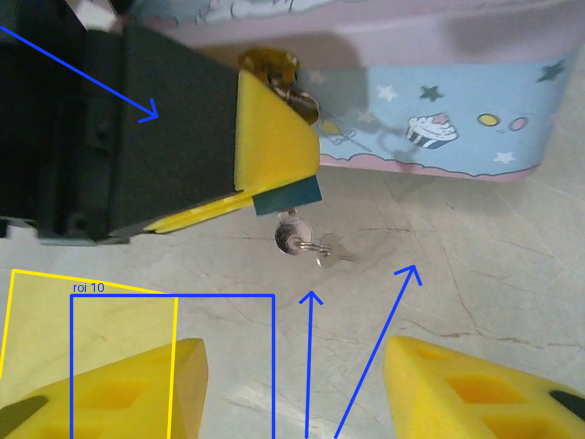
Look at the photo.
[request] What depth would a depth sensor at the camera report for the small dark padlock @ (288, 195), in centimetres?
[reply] 12.6 cm.
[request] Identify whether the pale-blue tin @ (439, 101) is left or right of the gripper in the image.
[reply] Confirmed: right.
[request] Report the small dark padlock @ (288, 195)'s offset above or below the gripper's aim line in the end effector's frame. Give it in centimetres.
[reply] Around 2.5 cm up, I think.
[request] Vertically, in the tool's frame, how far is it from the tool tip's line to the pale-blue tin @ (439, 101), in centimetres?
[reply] Approximately 5.6 cm up.
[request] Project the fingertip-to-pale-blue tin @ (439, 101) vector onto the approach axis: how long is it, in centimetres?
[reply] About 5.1 cm, forward only.
